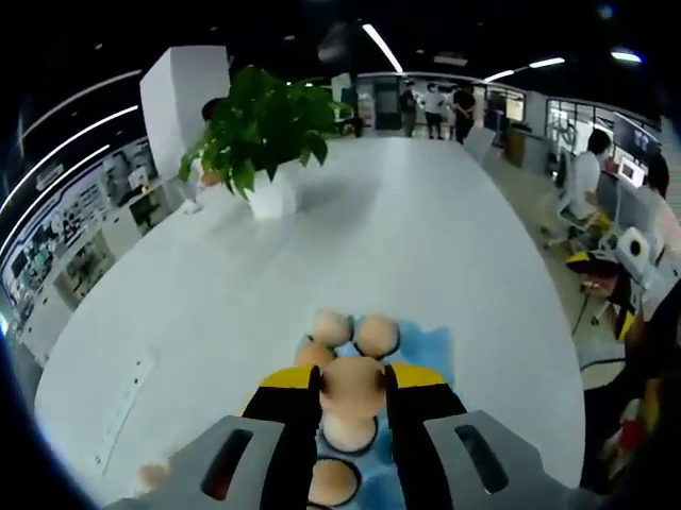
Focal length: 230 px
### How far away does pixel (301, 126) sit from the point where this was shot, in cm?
About 39.3 cm

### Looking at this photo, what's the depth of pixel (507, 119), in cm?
About 408.1 cm

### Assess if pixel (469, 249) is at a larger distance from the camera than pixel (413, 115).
Nope

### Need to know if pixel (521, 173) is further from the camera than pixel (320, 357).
Yep

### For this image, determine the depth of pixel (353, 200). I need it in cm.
About 54.9 cm

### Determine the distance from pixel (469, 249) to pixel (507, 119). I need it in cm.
About 671.9 cm

